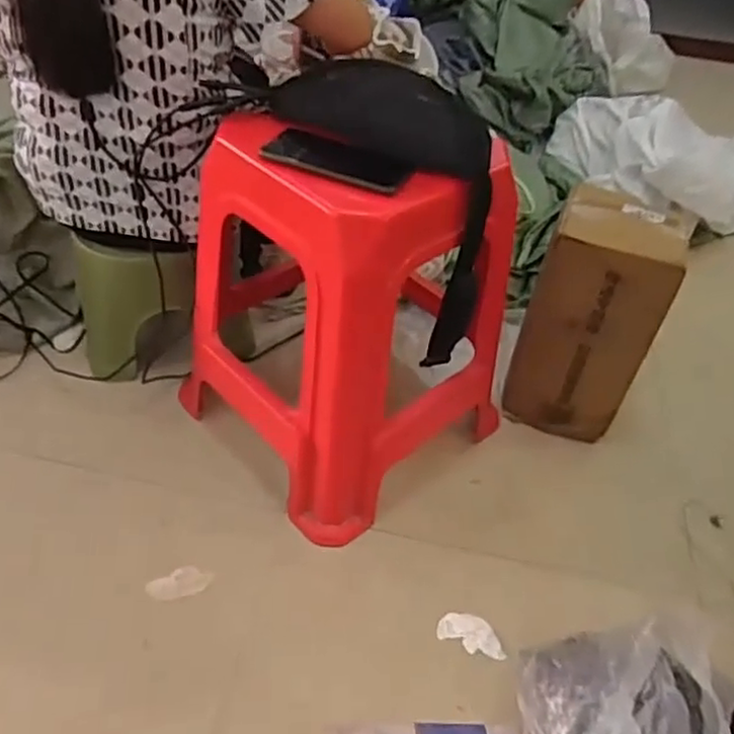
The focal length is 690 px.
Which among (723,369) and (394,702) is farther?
(723,369)

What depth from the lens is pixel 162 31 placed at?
0.833m

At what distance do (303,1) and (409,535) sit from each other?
78.0 cm

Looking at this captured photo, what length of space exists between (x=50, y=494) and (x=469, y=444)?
664 millimetres

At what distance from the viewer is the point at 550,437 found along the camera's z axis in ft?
3.887

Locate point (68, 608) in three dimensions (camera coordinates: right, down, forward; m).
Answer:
(-0.397, 0.322, 0.914)

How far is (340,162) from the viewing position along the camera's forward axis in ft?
2.894

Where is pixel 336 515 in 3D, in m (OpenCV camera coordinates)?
(-0.044, 0.218, 1.010)

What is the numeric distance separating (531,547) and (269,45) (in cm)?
116.6

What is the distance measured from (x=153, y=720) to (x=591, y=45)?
235.0 cm

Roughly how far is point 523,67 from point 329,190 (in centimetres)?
142.9

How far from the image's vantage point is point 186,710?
81.9cm

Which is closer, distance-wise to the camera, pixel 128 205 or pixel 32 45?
pixel 32 45

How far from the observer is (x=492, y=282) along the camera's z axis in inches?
38.78

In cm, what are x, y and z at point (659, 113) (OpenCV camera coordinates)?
(74.6, -64.6, 176.7)

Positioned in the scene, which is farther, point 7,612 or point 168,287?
point 168,287

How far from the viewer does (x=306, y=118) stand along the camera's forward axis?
0.855 m

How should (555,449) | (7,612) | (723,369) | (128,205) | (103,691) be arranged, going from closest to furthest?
(103,691), (7,612), (128,205), (555,449), (723,369)

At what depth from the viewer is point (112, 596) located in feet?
3.033

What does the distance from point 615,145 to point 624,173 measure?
4.09 inches

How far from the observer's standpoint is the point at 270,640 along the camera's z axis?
889 mm

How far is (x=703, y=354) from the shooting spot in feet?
6.066

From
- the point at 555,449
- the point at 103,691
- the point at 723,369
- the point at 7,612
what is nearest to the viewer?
the point at 103,691
